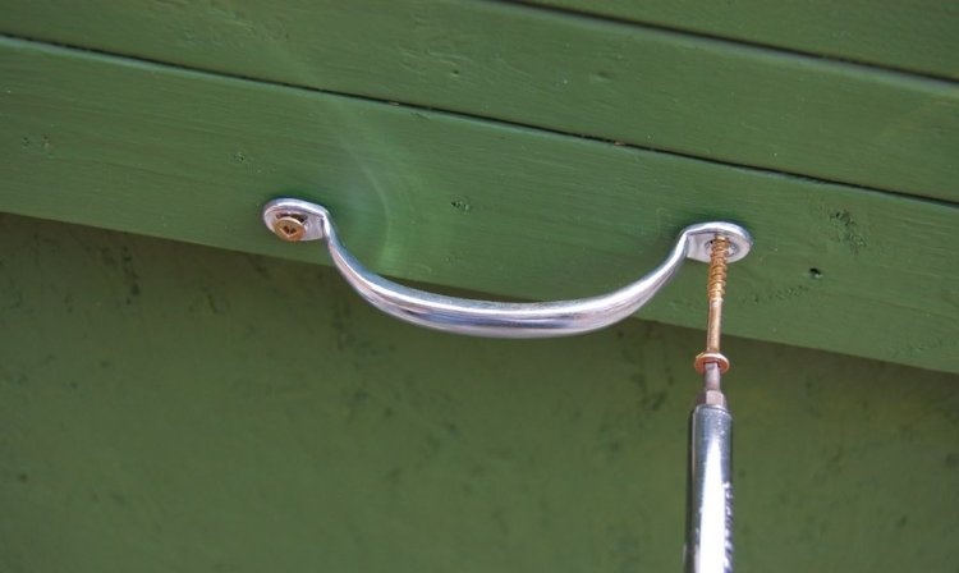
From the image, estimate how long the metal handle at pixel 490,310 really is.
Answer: 11.8 cm.
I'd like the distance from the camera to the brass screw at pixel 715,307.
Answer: 41.6 cm.
